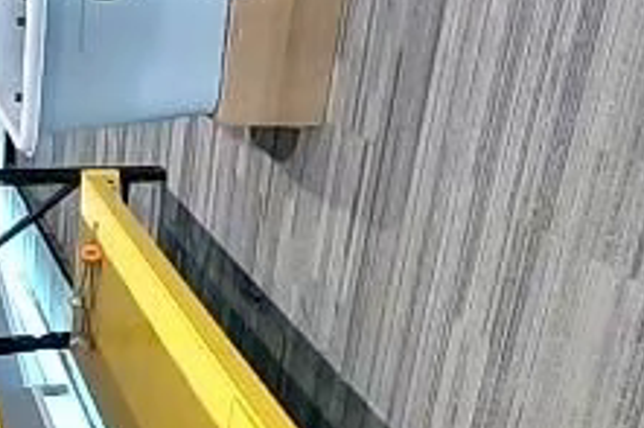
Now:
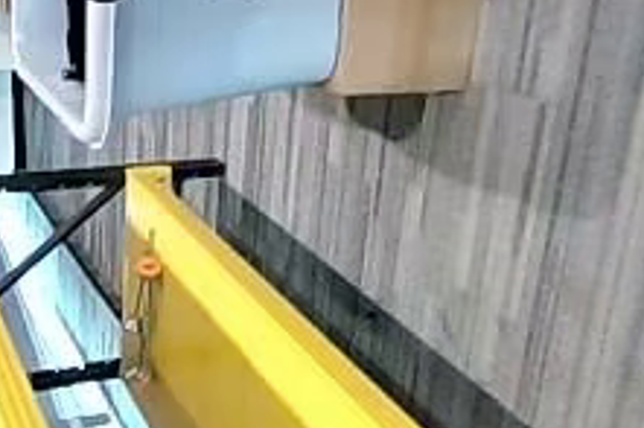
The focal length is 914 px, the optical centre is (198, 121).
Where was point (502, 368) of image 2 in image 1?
[335, 341]
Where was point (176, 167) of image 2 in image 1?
[124, 171]
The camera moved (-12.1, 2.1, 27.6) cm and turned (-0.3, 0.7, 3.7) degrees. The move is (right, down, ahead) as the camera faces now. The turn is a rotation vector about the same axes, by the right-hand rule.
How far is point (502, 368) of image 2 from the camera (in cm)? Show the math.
In image 1: (335, 341)
Lens distortion: small
With the camera's turn undone = (335, 341) rotated by (0.3, -0.7, -3.7) degrees = (337, 327)
Parallax in x = 337 - 502 = -165 px
Pixels from centre = 337 - 198 = 139 px
Depth = (focal length × move right - pixels from centre × move ahead) / parallax = (914 × (-12.1) - 139 × 27.6) / (-165) = (-11059.4 - 3836.4) / (-165) = -14895.8 / (-165) = 90.3 cm
